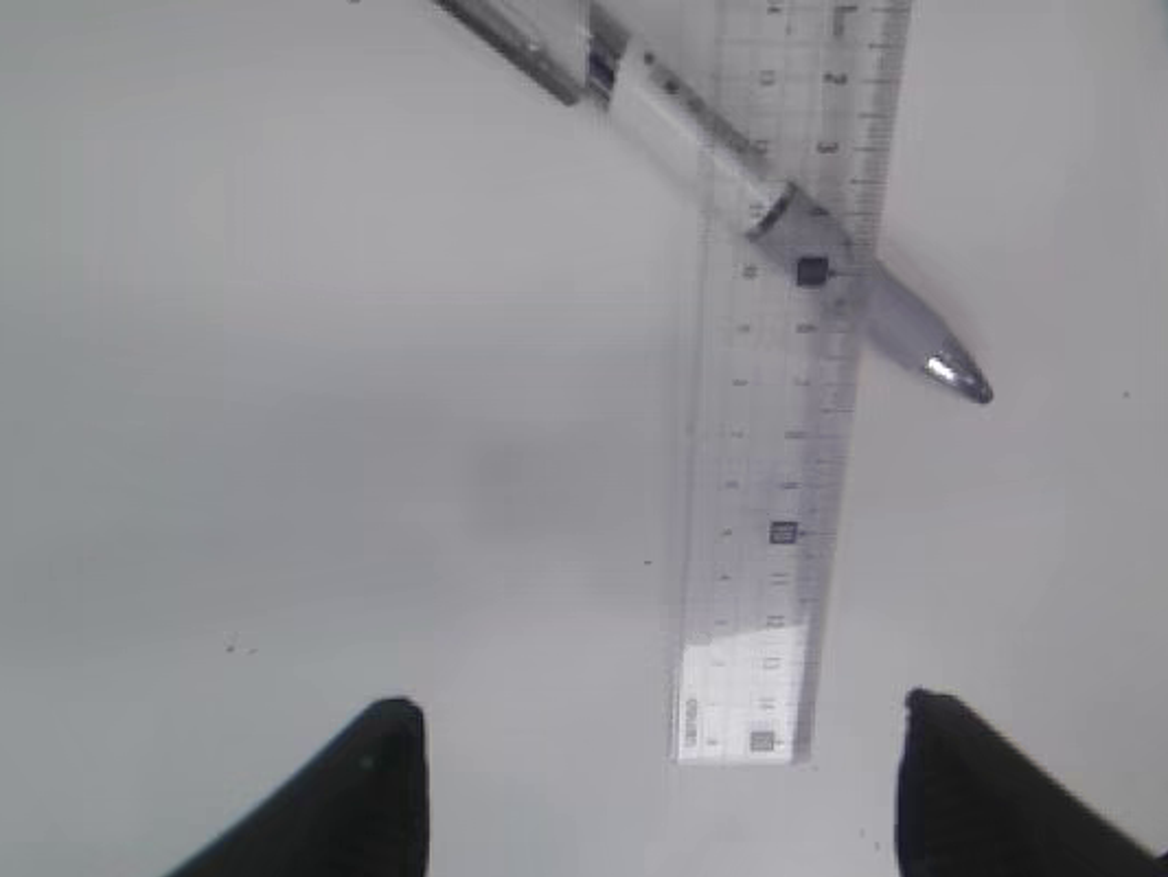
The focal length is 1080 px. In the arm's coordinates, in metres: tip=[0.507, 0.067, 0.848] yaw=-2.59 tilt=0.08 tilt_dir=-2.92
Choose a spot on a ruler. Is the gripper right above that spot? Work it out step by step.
Ruler: pixel (807, 75)
Where the gripper would land: (626, 484)
Offset right in the image ≈ 0.030 m
Offset up in the image ≈ 0.071 m
Image right, in the arm's axes = (cos(yaw), sin(yaw)) = (cos(-2.59), sin(-2.59)) = (-0.852, -0.524)
Image up, in the arm's axes = (-sin(yaw), cos(yaw)) = (0.524, -0.852)
Move = offset right × image right + offset up × image up = 0.030 × (-0.852, -0.524) + 0.071 × (0.524, -0.852) = (0.012, -0.076) m
New position = tip + move = (0.507, 0.067) + (0.012, -0.076) = (0.519, -0.009) m
Distance to move = √(0.012² + (-0.076)²) = 0.077 m
Lined up (within 0.02 m)? 0.077 ≥ 0.02, so no
